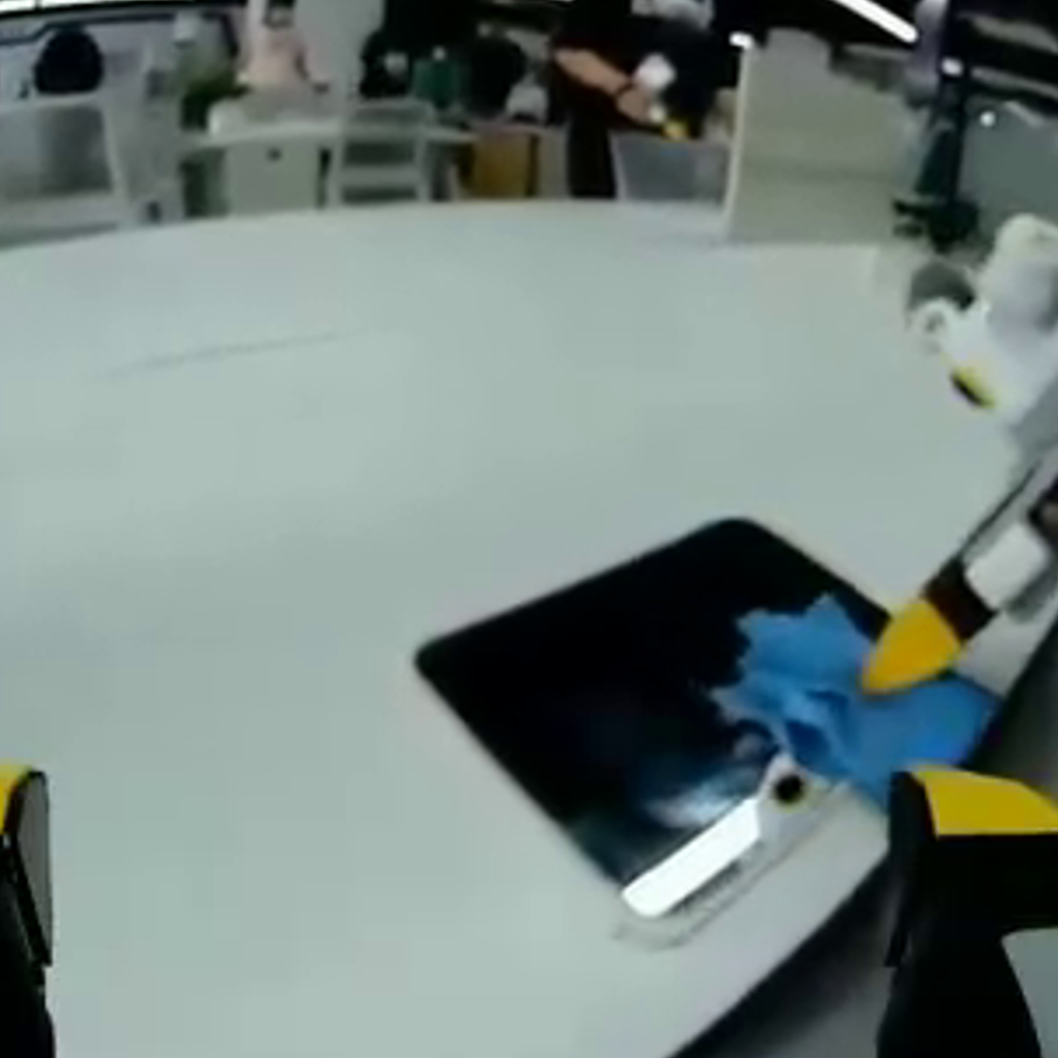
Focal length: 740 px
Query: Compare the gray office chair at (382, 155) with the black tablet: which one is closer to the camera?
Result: The black tablet.
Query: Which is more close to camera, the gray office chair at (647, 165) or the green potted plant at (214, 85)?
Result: The gray office chair.
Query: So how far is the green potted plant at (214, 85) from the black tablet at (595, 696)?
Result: 322.7 centimetres.
